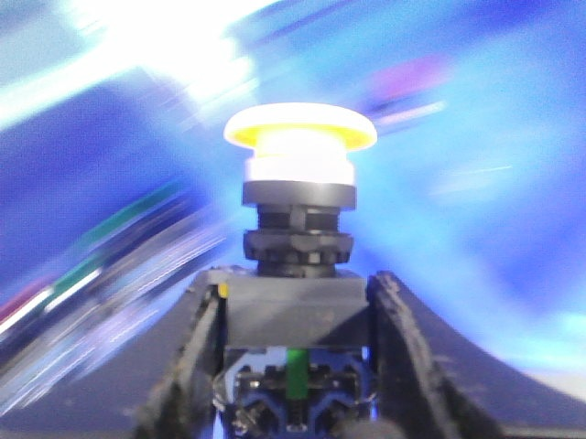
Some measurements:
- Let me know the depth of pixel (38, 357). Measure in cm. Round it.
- 35 centimeters.
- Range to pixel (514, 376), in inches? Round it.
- 3 inches.
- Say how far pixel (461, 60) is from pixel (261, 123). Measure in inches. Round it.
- 21 inches.
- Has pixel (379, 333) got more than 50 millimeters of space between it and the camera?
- Yes.
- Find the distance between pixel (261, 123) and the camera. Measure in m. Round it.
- 0.10 meters.
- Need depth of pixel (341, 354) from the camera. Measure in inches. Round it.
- 4 inches.
